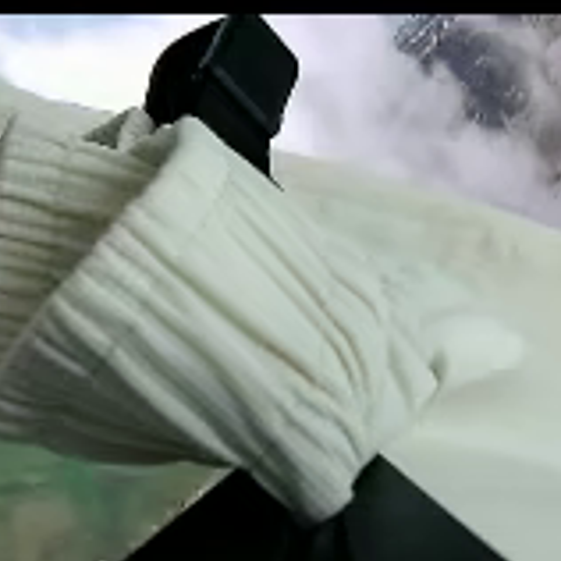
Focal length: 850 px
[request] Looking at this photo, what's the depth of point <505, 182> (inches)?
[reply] Looks like 21.0 inches.
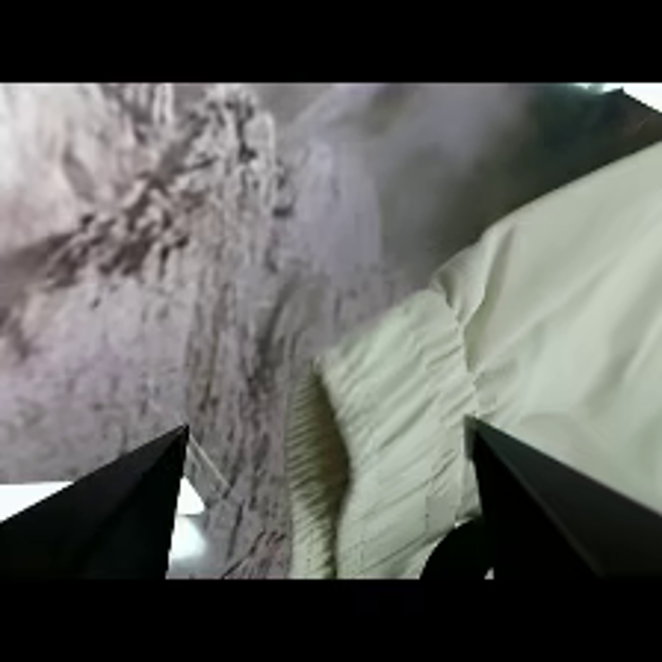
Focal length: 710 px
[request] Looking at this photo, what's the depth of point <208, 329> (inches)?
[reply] Looks like 8.0 inches.
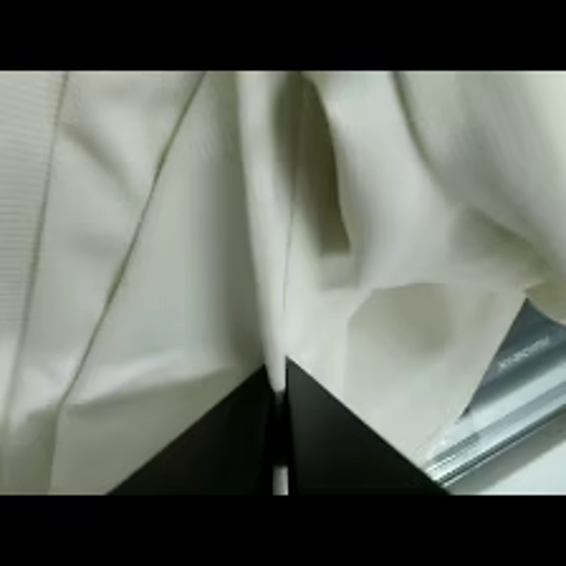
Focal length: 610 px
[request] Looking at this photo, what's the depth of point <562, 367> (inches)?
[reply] Looks like 11.6 inches.
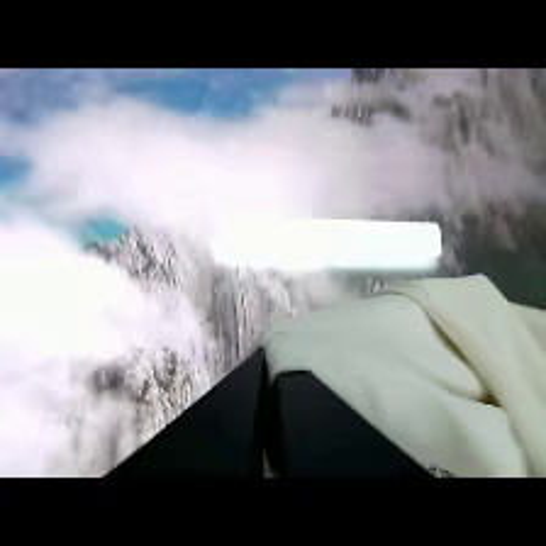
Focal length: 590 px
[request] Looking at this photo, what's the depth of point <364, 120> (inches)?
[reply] Looks like 25.0 inches.
